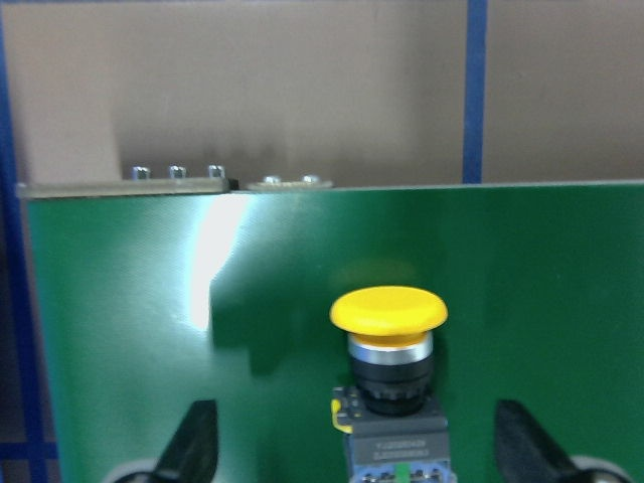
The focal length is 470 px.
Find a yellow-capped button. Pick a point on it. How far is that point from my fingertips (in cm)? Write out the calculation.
Where the fingertips would meet: pixel (360, 410), depth ≈ 16.0 cm
Yellow-capped button: pixel (385, 311), depth ≈ 16.4 cm
Ahead = object depth − fingertip depth = 16.4 − 16.0 = 0.4 cm
Right of the fingertips ≈ 0.9 cm
Down from the fingertips ≈ -3.4 cm
Distance = √(ahead² + right² + down²) = √(0.4² + 0.9² + (-3.4)²) = 3.5 cm
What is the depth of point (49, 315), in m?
0.179
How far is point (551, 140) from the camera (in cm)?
23.9
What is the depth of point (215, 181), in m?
0.173
